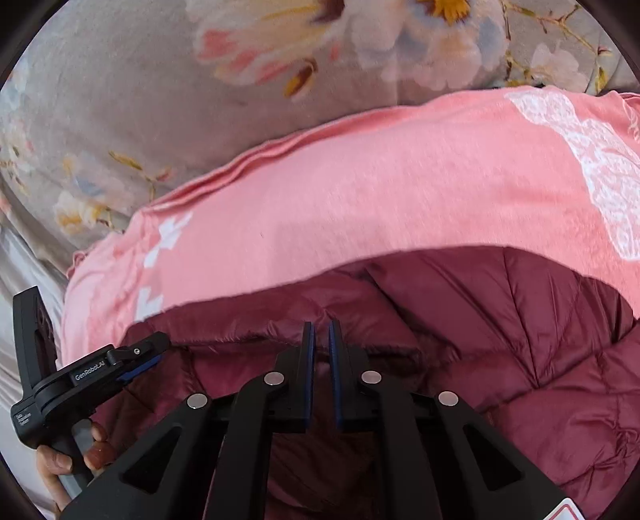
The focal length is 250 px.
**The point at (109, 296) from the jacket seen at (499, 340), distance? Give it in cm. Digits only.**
50.8

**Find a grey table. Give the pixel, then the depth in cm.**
not in the image

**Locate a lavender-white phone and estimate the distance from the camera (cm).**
can't see any lavender-white phone

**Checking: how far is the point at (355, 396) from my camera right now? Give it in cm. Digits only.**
7.2

